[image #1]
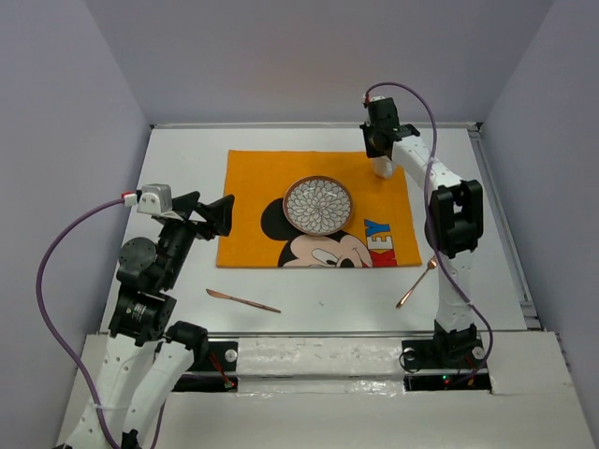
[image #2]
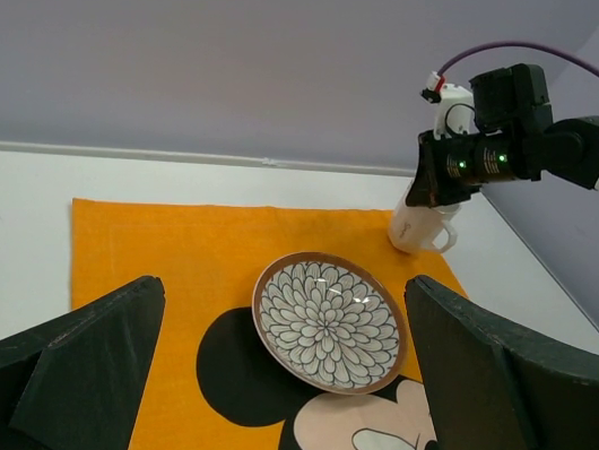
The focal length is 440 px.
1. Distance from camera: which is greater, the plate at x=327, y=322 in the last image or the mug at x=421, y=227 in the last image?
The mug
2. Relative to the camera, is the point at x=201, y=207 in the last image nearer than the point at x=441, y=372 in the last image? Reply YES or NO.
NO
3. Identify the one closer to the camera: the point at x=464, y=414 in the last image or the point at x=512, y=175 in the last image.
The point at x=464, y=414 in the last image
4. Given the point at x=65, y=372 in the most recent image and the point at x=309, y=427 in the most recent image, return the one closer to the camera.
The point at x=65, y=372 in the most recent image
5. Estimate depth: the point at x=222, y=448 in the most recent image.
Approximately 42.1 centimeters
